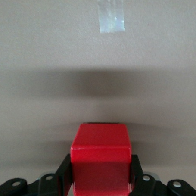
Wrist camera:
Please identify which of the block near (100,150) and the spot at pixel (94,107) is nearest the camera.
The block near (100,150).

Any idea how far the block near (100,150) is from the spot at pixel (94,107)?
5.4cm.

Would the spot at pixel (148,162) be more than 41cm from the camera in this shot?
Nope.

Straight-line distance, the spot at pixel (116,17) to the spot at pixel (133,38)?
2.5cm.

